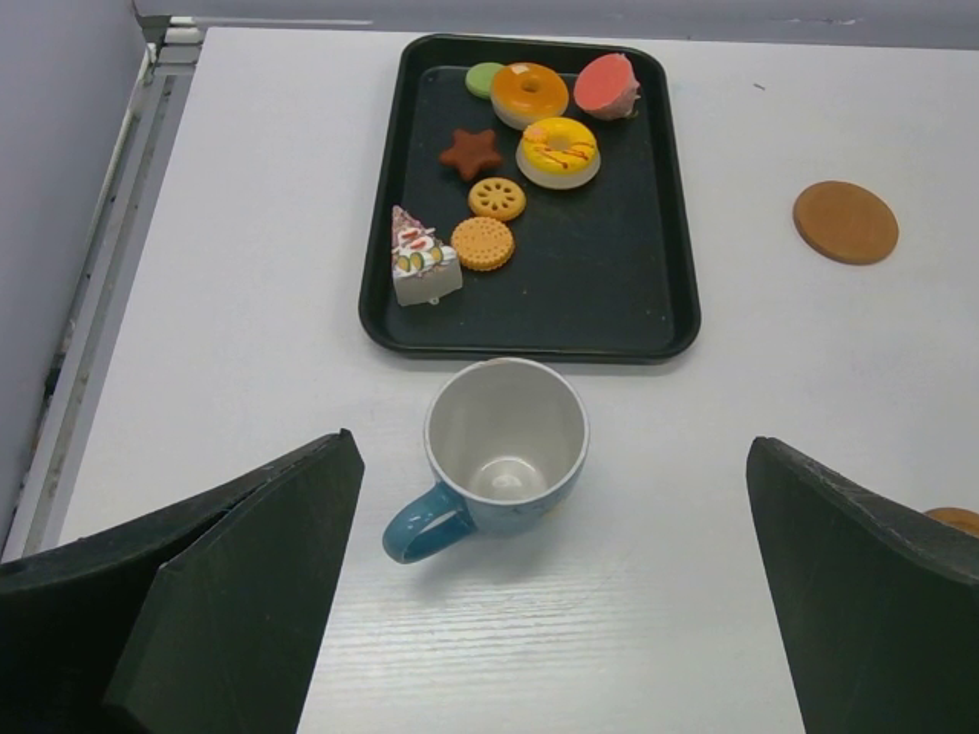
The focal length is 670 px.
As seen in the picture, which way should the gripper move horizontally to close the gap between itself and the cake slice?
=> left
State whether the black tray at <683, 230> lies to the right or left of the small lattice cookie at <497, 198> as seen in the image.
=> right
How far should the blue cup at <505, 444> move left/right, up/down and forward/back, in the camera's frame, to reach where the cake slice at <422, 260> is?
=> left: 6.2 centimetres; up: 12.1 centimetres; forward: 4.7 centimetres
